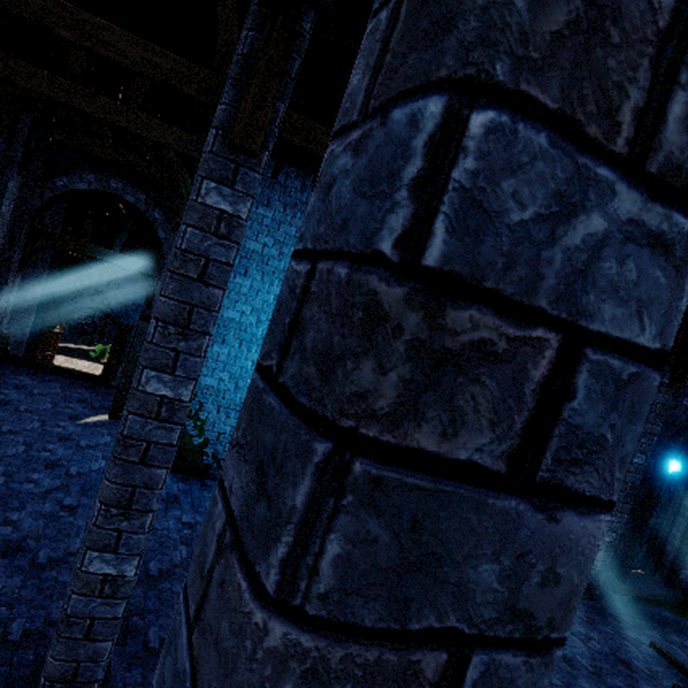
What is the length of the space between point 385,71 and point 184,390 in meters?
4.04

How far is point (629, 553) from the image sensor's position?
39.9ft

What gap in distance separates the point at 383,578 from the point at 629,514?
1389cm

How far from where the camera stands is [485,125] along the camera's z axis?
21.8 inches

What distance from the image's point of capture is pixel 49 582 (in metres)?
6.72

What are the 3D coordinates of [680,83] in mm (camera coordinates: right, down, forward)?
(404, -313, 620)

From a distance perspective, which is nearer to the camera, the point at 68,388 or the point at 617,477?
the point at 617,477

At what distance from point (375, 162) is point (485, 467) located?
395 millimetres

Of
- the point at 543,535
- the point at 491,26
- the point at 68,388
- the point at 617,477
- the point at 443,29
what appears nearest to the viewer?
the point at 491,26

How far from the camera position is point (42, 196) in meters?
16.9

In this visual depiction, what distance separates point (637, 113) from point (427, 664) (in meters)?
0.70

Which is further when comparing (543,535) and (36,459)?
(36,459)

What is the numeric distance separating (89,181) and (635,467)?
18.1m

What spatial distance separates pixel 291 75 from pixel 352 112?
13.1ft

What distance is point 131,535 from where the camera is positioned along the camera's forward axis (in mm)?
4470

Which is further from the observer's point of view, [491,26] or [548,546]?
[548,546]

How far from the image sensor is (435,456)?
0.59 metres

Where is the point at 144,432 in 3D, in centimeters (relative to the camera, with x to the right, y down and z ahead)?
(-168, 74, 436)

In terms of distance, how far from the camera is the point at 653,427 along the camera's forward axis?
11.8m

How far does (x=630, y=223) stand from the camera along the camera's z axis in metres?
0.63

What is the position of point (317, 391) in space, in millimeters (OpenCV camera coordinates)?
(-32, 57, 620)

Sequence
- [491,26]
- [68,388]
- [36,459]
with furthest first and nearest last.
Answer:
1. [68,388]
2. [36,459]
3. [491,26]

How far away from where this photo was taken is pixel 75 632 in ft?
14.6
